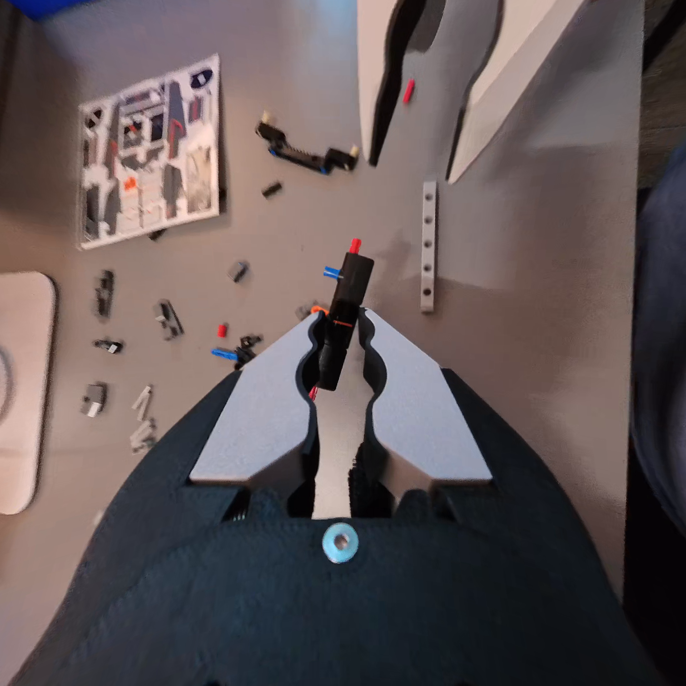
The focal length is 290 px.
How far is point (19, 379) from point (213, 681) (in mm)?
379

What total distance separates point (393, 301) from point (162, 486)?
0.548 ft

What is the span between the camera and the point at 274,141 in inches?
8.76

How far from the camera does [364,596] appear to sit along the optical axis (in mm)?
43

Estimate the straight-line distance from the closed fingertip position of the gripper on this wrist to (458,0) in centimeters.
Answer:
24.8

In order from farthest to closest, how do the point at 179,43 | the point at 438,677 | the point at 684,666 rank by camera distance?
the point at 179,43 → the point at 684,666 → the point at 438,677

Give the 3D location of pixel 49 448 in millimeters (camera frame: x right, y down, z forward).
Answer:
(-269, 97, 264)

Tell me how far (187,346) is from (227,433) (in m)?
0.193

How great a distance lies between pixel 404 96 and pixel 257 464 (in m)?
0.254

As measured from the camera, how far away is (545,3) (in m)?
0.079

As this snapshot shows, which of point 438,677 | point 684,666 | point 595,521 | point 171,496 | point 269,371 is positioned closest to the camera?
point 438,677

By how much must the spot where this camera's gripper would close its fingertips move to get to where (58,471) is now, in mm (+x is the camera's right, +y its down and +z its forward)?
(-256, 132, 108)

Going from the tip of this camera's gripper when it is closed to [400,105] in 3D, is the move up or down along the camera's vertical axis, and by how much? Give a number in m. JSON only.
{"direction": "up", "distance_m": 0.157}

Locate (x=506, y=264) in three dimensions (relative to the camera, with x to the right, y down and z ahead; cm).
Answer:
(10.4, -5.0, 18.3)

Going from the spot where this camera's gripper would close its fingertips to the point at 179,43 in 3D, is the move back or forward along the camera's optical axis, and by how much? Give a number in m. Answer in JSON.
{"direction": "forward", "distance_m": 0.114}

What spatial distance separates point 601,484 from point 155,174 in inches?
15.55

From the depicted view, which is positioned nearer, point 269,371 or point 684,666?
point 269,371

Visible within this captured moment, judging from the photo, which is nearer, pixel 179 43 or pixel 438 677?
pixel 438 677

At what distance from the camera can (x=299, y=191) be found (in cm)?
22.4

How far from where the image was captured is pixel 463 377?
0.603ft

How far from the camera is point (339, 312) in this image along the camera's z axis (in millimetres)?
148

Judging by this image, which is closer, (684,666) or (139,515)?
(139,515)

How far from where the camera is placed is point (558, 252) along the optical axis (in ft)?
0.579

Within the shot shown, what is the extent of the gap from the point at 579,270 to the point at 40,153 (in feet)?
1.638

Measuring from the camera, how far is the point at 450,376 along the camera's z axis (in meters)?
0.091

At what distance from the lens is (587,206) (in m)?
0.175

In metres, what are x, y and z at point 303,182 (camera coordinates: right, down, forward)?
(-0.031, -0.125, 0.224)
